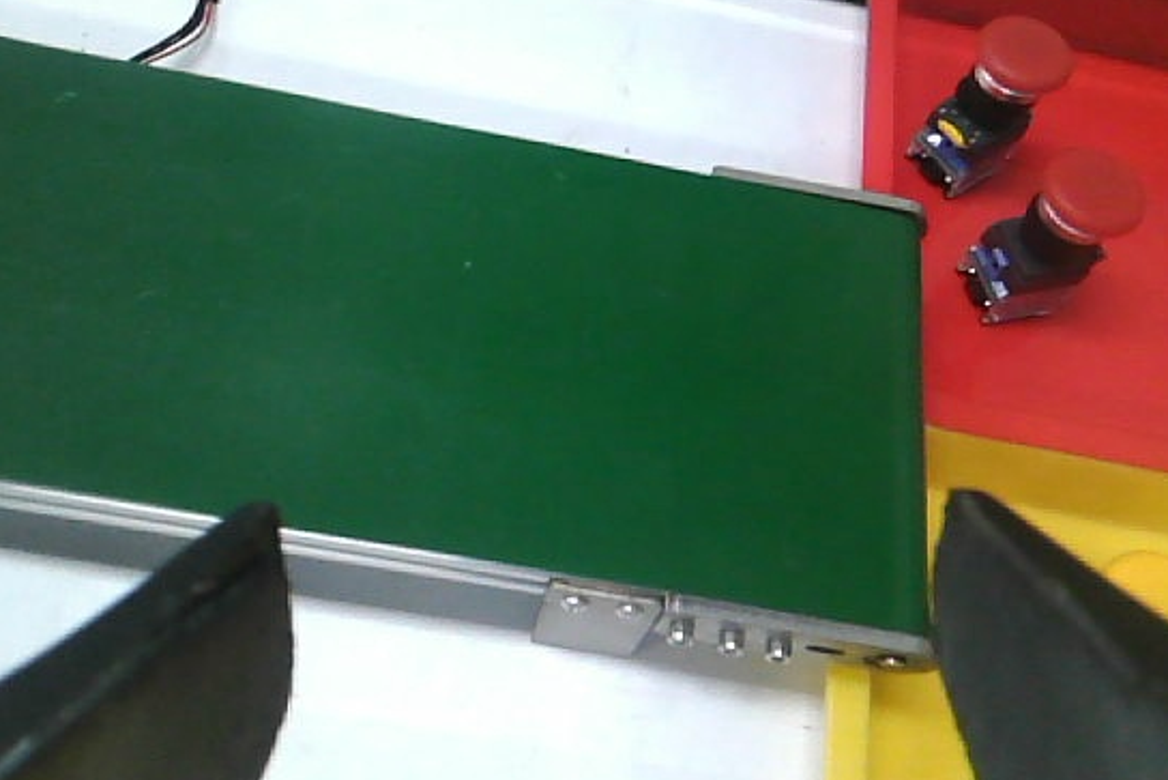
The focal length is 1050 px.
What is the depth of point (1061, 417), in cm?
41.8
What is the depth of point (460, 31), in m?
0.479
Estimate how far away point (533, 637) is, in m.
0.344
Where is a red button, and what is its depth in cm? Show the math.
Pixel: (1023, 50)
Endpoints: (982, 34), (1067, 76)
Apparent size = √((1067 − 982)² + (76 − 34)²) = 95 px
Actual size ≈ 3.5 cm
Depth = focal length × actual size / apparent size = 1050 × 3.5 / 95 = 38.7 cm
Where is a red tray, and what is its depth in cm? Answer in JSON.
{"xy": [1164, 368], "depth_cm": 43.7}
